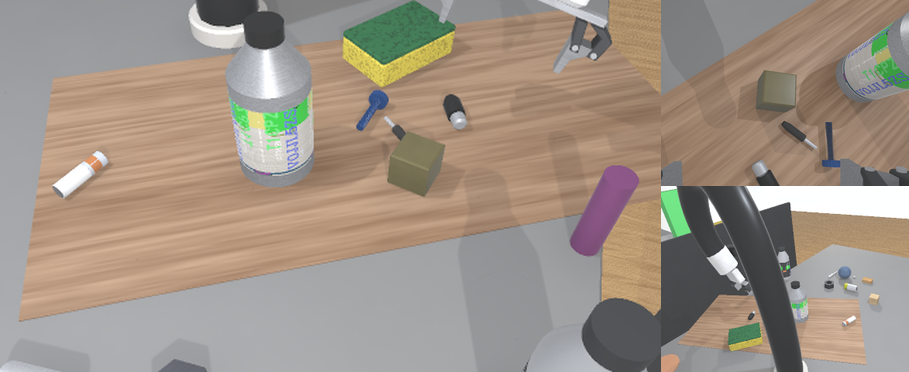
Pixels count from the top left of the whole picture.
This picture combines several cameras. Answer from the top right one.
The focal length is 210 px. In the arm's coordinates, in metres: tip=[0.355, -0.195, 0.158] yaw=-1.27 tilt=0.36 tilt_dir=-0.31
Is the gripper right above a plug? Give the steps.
Plug: at (764, 174)
Going straight down, the gripper lands at: (740, 165)
Gap right in the picture ≈ 0.023 m
Gap up in the picture ≈ -0.008 m
Picture right, in the arm's axes = (cos(yaw), sin(yaw)) = (cos(-1.27), sin(-1.27)) = (0.296, -0.955)
Picture up, in the arm's axes = (-sin(yaw), cos(yaw)) = (0.955, 0.296)
Move = gap right × picture right + gap up × picture up = 0.023 × (0.296, -0.955) + (-0.008) × (0.955, 0.296) = (-0.001, -0.024) m
Target = tip + move = (0.355, -0.195) + (-0.001, -0.024) = (0.354, -0.219) m
Distance to move = √((-0.001)² + (-0.024)²) = 0.024 m
Lined up (within 0.02 m)? 0.024 ≥ 0.02, so no
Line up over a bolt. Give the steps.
Bolt: at (830, 148)
Going straight down, the gripper lands at: (740, 165)
Gap right in the picture ≈ 0.099 m
Gap up in the picture ≈ 0.016 m
Picture right, in the arm's axes = (cos(yaw), sin(yaw)) = (cos(-1.27), sin(-1.27)) = (0.296, -0.955)
Picture up, in the arm's axes = (-sin(yaw), cos(yaw)) = (0.955, 0.296)
Move = gap right × picture right + gap up × picture up = 0.099 × (0.296, -0.955) + 0.016 × (0.955, 0.296) = (0.045, -0.090) m
Target = tip + move = (0.355, -0.195) + (0.045, -0.090) = (0.400, -0.285) m
Distance to move = √(0.045² + (-0.090)²) = 0.101 m
Already lined up (within 0.02 m)? 0.101 ≥ 0.02, so no
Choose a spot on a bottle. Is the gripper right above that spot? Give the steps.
Bottle: at (883, 62)
Going straight down, the gripper lands at: (740, 165)
Gap right in the picture ≈ 0.126 m
Gap up in the picture ≈ 0.095 m
Picture right, in the arm's axes = (cos(yaw), sin(yaw)) = (cos(-1.27), sin(-1.27)) = (0.296, -0.955)
Picture up, in the arm's axes = (-sin(yaw), cos(yaw)) = (0.955, 0.296)
Move = gap right × picture right + gap up × picture up = 0.126 × (0.296, -0.955) + 0.095 × (0.955, 0.296) = (0.128, -0.092) m
Target = tip + move = (0.355, -0.195) + (0.128, -0.092) = (0.483, -0.287) m
Distance to move = √(0.128² + (-0.092)²) = 0.158 m
Lined up (within 0.02 m)? 0.158 ≥ 0.02, so no
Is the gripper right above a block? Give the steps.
Block: at (776, 91)
Going straight down, the gripper lands at: (740, 165)
Gap right in the picture ≈ 0.032 m
Gap up in the picture ≈ 0.073 m
Picture right, in the arm's axes = (cos(yaw), sin(yaw)) = (cos(-1.27), sin(-1.27)) = (0.296, -0.955)
Picture up, in the arm's axes = (-sin(yaw), cos(yaw)) = (0.955, 0.296)
Move = gap right × picture right + gap up × picture up = 0.032 × (0.296, -0.955) + 0.073 × (0.955, 0.296) = (0.079, -0.009) m
Target = tip + move = (0.355, -0.195) + (0.079, -0.009) = (0.434, -0.204) m
Distance to move = √(0.079² + (-0.009)²) = 0.080 m
Lined up (within 0.02 m)? 0.080 ≥ 0.02, so no
